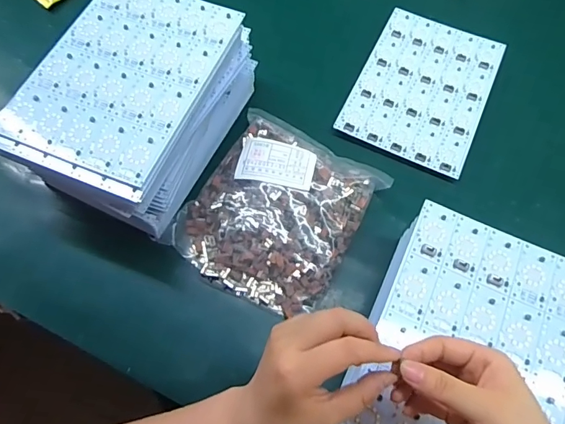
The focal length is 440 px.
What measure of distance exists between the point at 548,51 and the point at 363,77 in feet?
0.885

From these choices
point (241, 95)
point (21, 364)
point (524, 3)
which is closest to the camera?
point (241, 95)

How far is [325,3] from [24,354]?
1.050 meters

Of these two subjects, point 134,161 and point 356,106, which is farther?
point 356,106

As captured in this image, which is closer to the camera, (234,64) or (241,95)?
(234,64)

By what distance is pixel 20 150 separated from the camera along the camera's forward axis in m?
0.411

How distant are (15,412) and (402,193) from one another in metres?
1.105

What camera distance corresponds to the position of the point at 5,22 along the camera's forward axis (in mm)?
605

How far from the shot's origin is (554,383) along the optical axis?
1.201 ft

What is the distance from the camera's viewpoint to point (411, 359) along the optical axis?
0.977ft

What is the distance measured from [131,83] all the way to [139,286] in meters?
0.213

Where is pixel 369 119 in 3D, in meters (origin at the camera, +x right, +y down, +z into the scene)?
(0.111, -0.119, 0.560)

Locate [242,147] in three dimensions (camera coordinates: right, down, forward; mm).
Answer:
(-47, -76, 510)

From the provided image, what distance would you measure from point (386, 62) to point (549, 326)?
383 millimetres

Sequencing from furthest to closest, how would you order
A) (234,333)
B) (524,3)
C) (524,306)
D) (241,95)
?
(524,3), (241,95), (234,333), (524,306)

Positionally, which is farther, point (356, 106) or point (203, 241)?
point (356, 106)

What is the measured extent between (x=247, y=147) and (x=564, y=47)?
1.584 feet

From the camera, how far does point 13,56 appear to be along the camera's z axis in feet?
1.901

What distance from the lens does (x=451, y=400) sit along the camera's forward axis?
0.277 meters

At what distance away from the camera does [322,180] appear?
489 mm

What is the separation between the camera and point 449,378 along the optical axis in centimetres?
27.9

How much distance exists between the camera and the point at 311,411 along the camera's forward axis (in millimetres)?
285

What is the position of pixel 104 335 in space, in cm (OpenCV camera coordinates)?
(-18.0, 12.5, 43.8)
